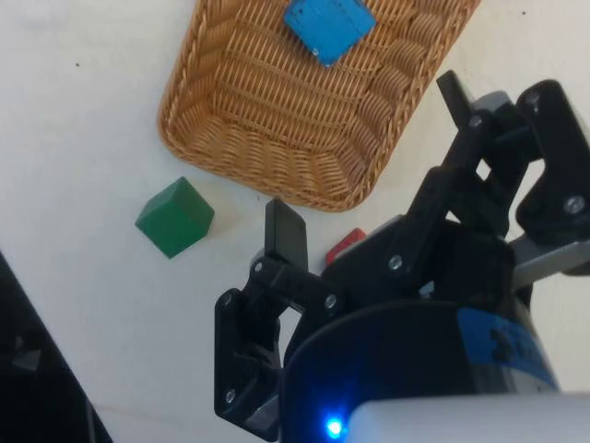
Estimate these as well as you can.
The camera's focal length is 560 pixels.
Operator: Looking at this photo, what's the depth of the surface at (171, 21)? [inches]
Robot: 19.2
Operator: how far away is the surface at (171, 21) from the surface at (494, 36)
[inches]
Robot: 10.9
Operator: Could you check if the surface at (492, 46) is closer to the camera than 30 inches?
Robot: Yes.
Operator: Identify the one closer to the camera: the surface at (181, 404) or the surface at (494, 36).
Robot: surface at (494, 36)
